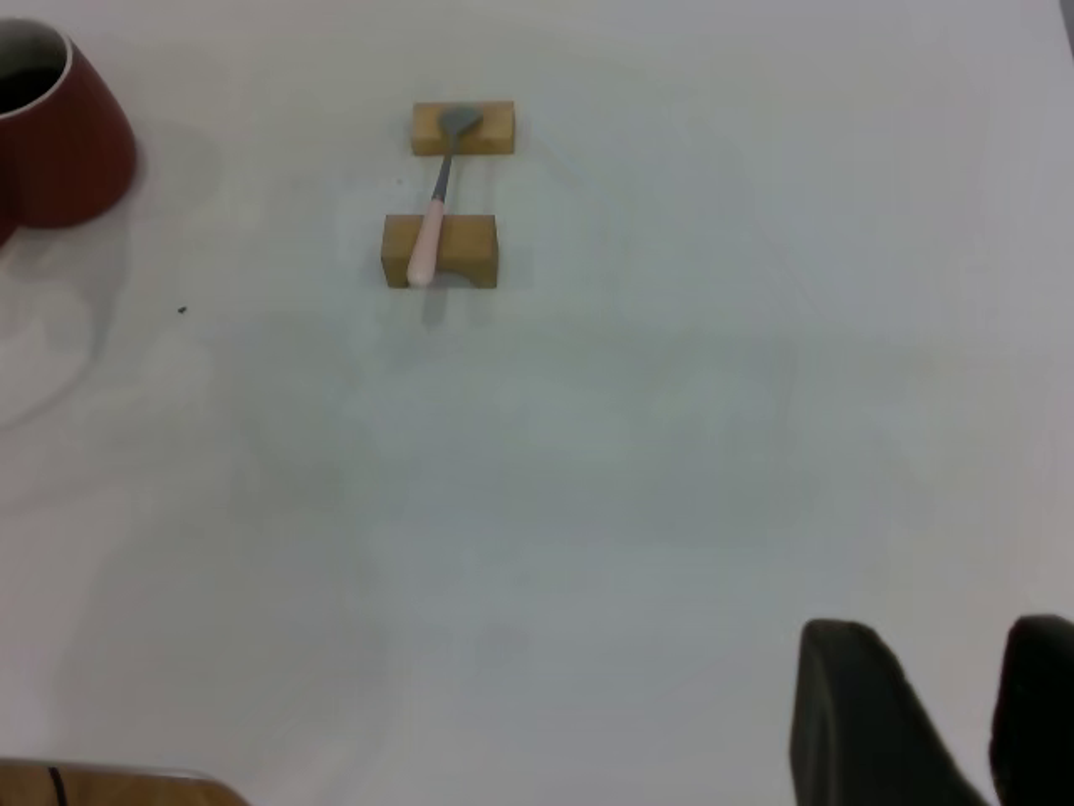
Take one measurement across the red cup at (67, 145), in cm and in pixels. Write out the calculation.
True size ≈ 10.6 cm
Opposite edges: (67, 37), (67, 225)
Size in the image = 225 - 37 = 188 px
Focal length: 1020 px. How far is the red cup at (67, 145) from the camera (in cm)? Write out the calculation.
Distance from the camera = focal length * true size / size in the image = 1020 * 10.6 / 188 = 57.5 cm
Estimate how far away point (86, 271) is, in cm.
58.0
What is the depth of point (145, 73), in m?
0.65
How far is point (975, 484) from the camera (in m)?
0.50
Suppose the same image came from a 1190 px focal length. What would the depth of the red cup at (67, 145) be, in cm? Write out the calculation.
Distance from the camera = focal length * true size / size in the image = 1190 * 10.6 / 188 = 67.1 cm
